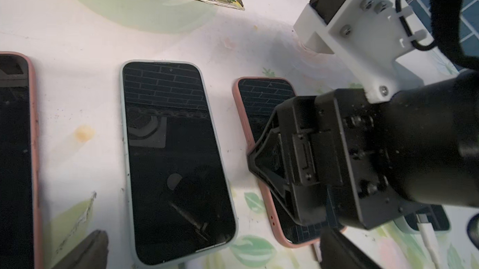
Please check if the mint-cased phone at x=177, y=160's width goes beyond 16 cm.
no
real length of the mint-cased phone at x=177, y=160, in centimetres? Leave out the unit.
14.6
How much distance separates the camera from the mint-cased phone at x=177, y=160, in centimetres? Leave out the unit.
17.4
